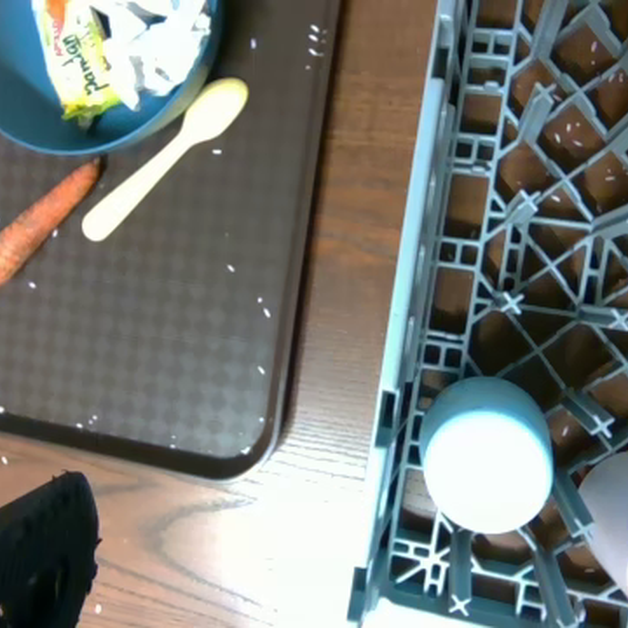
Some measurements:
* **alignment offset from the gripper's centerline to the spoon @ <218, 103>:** Left: 9.8 cm / up: 3.9 cm.
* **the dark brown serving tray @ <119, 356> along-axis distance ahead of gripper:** 29.8 cm.
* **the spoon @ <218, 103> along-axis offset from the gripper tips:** 34.7 cm.
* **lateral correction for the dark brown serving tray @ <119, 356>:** Left.
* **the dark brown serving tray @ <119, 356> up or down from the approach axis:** Down.
